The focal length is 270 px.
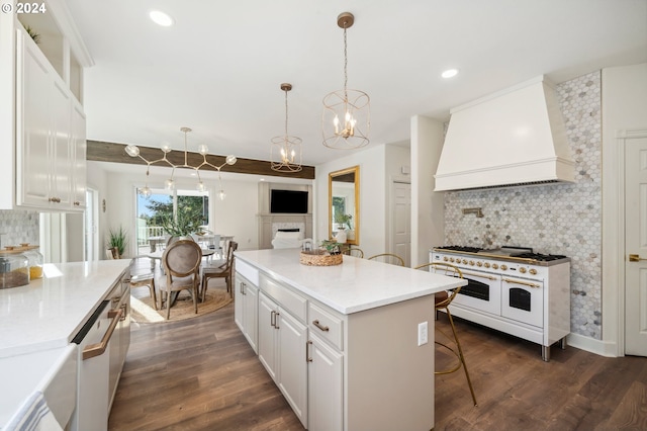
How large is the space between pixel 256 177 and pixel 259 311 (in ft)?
22.1

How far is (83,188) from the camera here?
2.26m

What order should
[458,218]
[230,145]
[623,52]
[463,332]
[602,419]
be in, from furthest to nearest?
[230,145] → [458,218] → [463,332] → [623,52] → [602,419]

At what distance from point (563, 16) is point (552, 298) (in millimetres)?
2300

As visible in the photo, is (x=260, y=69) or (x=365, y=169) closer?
(x=260, y=69)

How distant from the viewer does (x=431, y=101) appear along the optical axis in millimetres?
3182

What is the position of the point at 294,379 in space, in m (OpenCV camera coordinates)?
(-0.18, 1.05, 1.70)

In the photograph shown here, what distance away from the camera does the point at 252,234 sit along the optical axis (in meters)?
9.45

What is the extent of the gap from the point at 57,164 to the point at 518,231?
430 cm

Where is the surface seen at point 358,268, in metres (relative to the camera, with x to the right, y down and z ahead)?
(0.28, 0.43, 2.14)

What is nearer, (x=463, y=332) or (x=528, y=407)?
(x=528, y=407)

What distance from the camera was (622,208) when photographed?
2496 millimetres

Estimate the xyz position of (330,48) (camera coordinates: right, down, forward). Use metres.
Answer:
(0.05, -1.37, 2.18)

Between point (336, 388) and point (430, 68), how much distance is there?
268 centimetres

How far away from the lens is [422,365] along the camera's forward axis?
5.08 ft

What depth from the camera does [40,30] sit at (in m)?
1.79

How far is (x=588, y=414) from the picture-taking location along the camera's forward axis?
1797 mm

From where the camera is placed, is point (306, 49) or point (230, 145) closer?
point (306, 49)

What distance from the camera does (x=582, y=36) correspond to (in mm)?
2062

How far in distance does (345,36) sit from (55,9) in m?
1.85

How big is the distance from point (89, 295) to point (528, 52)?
360 centimetres

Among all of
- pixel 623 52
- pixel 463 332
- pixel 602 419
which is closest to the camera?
pixel 602 419

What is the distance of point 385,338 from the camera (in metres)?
1.40
